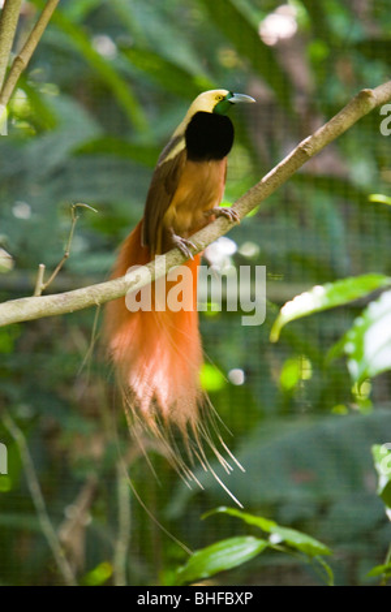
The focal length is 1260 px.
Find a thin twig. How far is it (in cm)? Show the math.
Location: (65, 255)
Edges: (35, 296), (85, 205)
Apparent size = √((85 − 35)² + (296 − 205)²) = 104 px
Physical size ≈ 10.4 cm
Distance from the camera = focal length × physical size / apparent size = 1260 × 10.4 / 104 = 126.0 cm
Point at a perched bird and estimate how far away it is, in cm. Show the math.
Location: (170, 332)
Edges: (172, 462), (198, 95)
Apparent size = √((198 − 172)² + (462 − 95)²) = 368 px
Physical size ≈ 44.9 cm
Distance from the camera = focal length × physical size / apparent size = 1260 × 44.9 / 368 = 153.7 cm
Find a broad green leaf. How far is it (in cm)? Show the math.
Location: (278, 530)
Edges: (217, 508), (330, 552)
Apparent size = √((330 − 217)² + (552 − 508)²) = 121 px
Physical size ≈ 14.9 cm
Distance from the camera = focal length × physical size / apparent size = 1260 × 14.9 / 121 = 155.2 cm
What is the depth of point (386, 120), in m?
2.047
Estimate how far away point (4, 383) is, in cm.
207.0
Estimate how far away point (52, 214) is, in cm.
204.9
